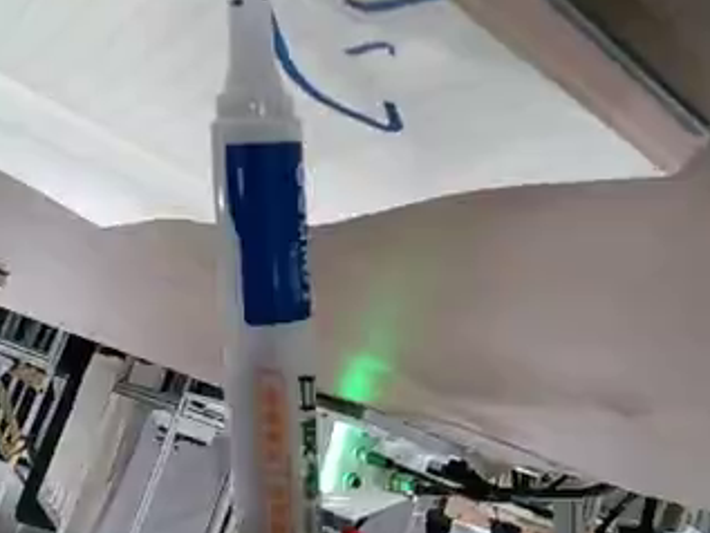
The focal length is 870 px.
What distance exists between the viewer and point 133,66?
0.182 metres

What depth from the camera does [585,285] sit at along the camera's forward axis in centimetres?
26.2

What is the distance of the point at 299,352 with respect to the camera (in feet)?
0.426

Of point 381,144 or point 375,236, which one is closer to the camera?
point 381,144

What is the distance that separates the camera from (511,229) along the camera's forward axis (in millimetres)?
237

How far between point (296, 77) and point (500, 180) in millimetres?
48

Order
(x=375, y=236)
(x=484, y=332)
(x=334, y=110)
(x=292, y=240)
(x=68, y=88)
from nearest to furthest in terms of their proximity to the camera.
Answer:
(x=292, y=240) → (x=334, y=110) → (x=68, y=88) → (x=375, y=236) → (x=484, y=332)

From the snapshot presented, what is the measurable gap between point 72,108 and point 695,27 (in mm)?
157

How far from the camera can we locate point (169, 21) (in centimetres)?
15.6

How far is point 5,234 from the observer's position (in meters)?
0.568

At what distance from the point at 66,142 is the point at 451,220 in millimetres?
118

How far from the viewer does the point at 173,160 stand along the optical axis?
23.9cm

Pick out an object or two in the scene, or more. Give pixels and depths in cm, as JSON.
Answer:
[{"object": "blue scribble", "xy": [393, 122], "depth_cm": 16.8}, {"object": "marker", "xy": [263, 410], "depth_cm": 13.0}]

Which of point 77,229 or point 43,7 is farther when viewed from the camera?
point 77,229

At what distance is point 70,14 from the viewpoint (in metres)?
0.168

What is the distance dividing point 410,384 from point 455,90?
460 mm

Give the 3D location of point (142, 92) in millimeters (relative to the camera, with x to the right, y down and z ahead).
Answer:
(-48, -39, 195)

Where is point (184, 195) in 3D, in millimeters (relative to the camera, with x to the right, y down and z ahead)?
(-54, -22, 275)
